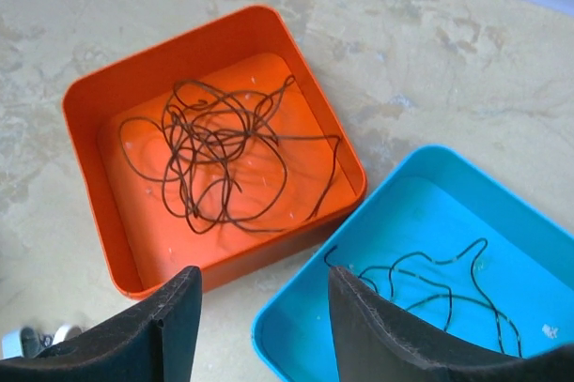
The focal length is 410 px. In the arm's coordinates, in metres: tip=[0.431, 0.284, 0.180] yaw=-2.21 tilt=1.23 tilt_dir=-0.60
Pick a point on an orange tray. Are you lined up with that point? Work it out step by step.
Orange tray: at (239, 53)
Where the gripper would land if it went straight down: (291, 322)
Offset right in the image: about -0.040 m
Offset up in the image: about 0.232 m
Image right, in the arm's axes = (cos(yaw), sin(yaw)) = (cos(-2.21), sin(-2.21)) = (-0.597, -0.803)
Image up, in the arm's axes = (-sin(yaw), cos(yaw)) = (0.803, -0.597)
Move = offset right * image right + offset up * image up = -0.040 * (-0.597, -0.803) + 0.232 * (0.803, -0.597) = (0.210, -0.106) m
Target = tip + move = (0.431, 0.284) + (0.210, -0.106) = (0.641, 0.178) m
Distance to move = sqrt(0.210^2 + (-0.106)^2) = 0.235 m
Lined up (within 0.02 m)? 0.235 >= 0.02, so no
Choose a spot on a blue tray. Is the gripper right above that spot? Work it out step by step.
Blue tray: at (571, 300)
Where the gripper would land if it went straight down: (291, 322)
Offset right in the image: about 0.198 m
Offset up in the image: about 0.012 m
Image right, in the arm's axes = (cos(yaw), sin(yaw)) = (cos(-2.21), sin(-2.21)) = (-0.597, -0.803)
Image up, in the arm's axes = (-sin(yaw), cos(yaw)) = (0.803, -0.597)
Move = offset right * image right + offset up * image up = 0.198 * (-0.597, -0.803) + 0.012 * (0.803, -0.597) = (-0.109, -0.166) m
Target = tip + move = (0.431, 0.284) + (-0.109, -0.166) = (0.322, 0.118) m
Distance to move = sqrt((-0.109)^2 + (-0.166)^2) = 0.199 m
Lined up (within 0.02 m)? 0.199 >= 0.02, so no
